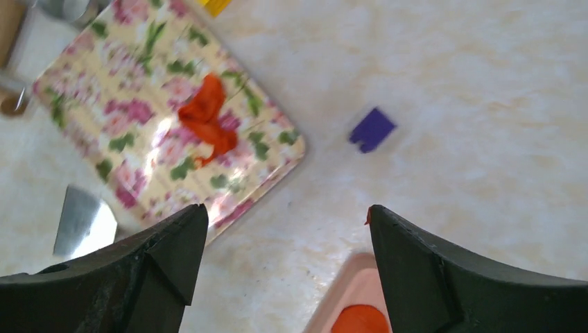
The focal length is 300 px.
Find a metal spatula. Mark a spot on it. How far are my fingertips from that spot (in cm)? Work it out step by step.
Where the fingertips would meet: at (286, 210), depth ~ 14.9 cm
Metal spatula: at (87, 230), depth ~ 37.8 cm
Forward = object depth - fingertip depth = 37.8 - 14.9 = 22.9 cm
Right of the fingertips ~ -26.1 cm
Down from the fingertips ~ 5.9 cm
Straight-line distance = sqrt(forward**2 + right**2 + down**2) = sqrt(22.9**2 + (-26.1)**2 + 5.9**2) = 35.2 cm
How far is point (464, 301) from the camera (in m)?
0.067
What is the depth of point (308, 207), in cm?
35.7
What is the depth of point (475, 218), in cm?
34.2
